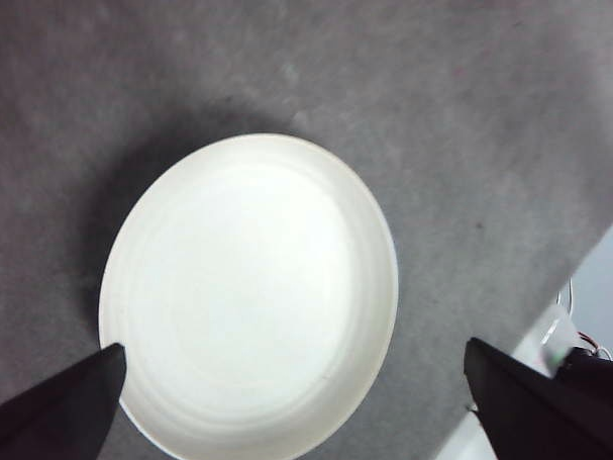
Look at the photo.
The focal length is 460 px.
Follow the gripper's pointing line: does it get within 4 centimeters of the white plate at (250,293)?
Answer:
no
How far does the hand need to go straight ahead to be even with the white plate? [centimetres] No need to be exact. Just the number.
Answer:
16
